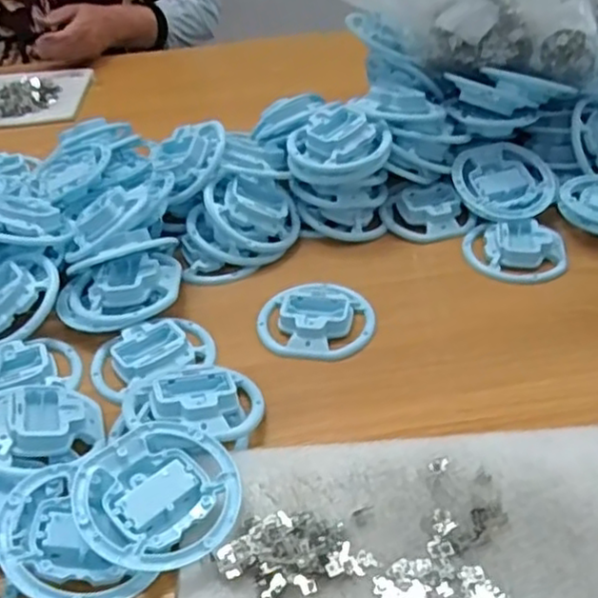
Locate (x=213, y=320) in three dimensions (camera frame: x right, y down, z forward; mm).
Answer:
(-78, 20, 628)

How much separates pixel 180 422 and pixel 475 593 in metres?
0.227

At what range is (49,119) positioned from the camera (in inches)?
38.54

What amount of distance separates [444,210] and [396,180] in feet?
0.210

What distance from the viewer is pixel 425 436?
1.648 feet

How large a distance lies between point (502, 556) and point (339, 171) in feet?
1.288

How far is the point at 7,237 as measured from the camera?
63.5 cm

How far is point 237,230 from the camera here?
0.677 m

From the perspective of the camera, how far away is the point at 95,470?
0.455 meters

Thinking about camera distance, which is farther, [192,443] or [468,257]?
[468,257]

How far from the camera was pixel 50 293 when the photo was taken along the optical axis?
2.022 ft

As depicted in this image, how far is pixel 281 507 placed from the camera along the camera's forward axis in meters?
0.466

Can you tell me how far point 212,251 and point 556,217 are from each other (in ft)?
1.166

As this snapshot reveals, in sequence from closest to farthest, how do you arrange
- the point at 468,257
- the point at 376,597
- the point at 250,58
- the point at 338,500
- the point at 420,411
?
the point at 376,597, the point at 338,500, the point at 420,411, the point at 468,257, the point at 250,58

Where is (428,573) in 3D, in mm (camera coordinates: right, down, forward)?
(80, 169, 417)

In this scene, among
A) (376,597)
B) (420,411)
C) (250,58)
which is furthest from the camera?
(250,58)

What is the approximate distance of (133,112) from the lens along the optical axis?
1.156 m

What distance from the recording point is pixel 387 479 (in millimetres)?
474

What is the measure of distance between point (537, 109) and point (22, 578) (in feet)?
2.080

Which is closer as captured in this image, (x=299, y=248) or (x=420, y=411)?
(x=420, y=411)

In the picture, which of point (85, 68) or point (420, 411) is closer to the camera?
point (420, 411)

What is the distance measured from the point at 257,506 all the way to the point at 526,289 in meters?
0.322

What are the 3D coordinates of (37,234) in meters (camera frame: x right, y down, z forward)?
(-0.242, -0.059, 0.644)
